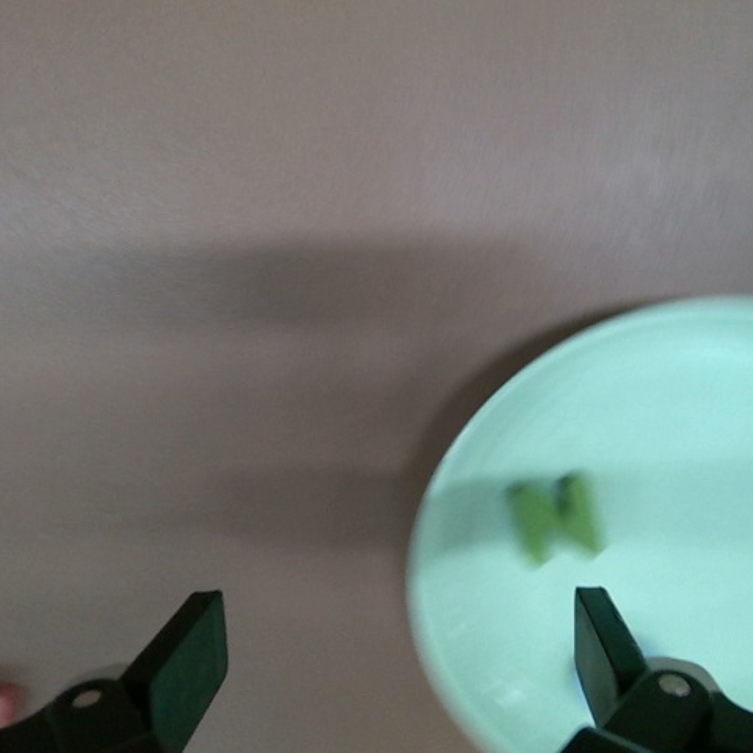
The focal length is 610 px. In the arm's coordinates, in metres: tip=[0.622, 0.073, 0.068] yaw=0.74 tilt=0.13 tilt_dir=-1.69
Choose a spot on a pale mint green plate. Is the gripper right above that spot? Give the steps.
Pale mint green plate: at (752, 435)
Where the gripper would land: (421, 521)
Error right in the picture ≈ 0.118 m
Error up in the picture ≈ 0.027 m
Picture right, in the arm's axes = (cos(yaw), sin(yaw)) = (cos(0.74), sin(0.74)) = (0.738, 0.674)
Picture up, in the arm's axes = (-sin(yaw), cos(yaw)) = (-0.674, 0.738)
Move = error right × picture right + error up × picture up = 0.118 × (0.738, 0.674) + 0.027 × (-0.674, 0.738) = (0.069, 0.099) m
New position = tip + move = (0.622, 0.073) + (0.069, 0.099) = (0.691, 0.172) m
Length of the move = √(0.069² + 0.099²) = 0.121 m
Lined up (within 0.02 m)? 0.121 ≥ 0.02, so no
